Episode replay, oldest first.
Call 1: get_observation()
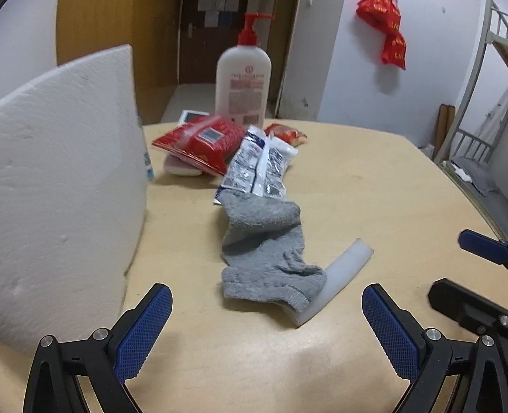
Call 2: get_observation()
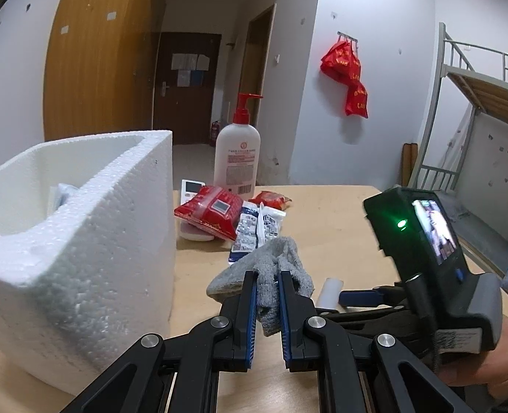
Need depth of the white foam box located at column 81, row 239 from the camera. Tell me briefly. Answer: The depth is 0.06 m.
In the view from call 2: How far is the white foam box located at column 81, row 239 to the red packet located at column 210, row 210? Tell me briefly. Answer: I get 0.24 m.
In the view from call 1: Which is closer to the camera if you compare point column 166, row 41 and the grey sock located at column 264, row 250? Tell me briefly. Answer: That's the grey sock located at column 264, row 250.
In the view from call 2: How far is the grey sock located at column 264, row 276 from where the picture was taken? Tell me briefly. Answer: Roughly 0.12 m from the viewpoint.
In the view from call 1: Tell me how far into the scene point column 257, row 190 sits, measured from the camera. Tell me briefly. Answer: 0.24 m or so.
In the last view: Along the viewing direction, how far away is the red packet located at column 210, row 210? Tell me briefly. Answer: The red packet located at column 210, row 210 sits about 0.29 m away.
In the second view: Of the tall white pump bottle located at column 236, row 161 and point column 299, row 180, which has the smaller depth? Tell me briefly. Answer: The tall white pump bottle located at column 236, row 161 is nearer.
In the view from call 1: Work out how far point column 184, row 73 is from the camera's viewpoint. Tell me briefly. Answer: The camera is 3.24 m from point column 184, row 73.
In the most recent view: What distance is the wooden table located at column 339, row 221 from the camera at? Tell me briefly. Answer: 0.41 m from the camera.
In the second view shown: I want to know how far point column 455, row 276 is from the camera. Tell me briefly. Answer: Somewhere near 0.09 m.
